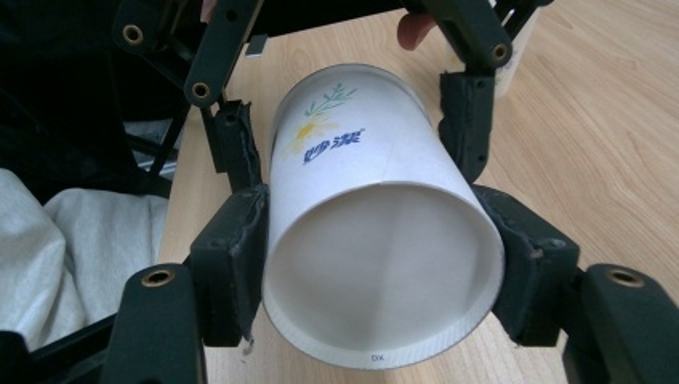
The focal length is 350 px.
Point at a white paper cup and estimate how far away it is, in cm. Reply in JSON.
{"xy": [385, 261], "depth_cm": 7.5}
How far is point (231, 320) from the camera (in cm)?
7.0
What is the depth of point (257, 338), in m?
0.197
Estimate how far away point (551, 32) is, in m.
0.351
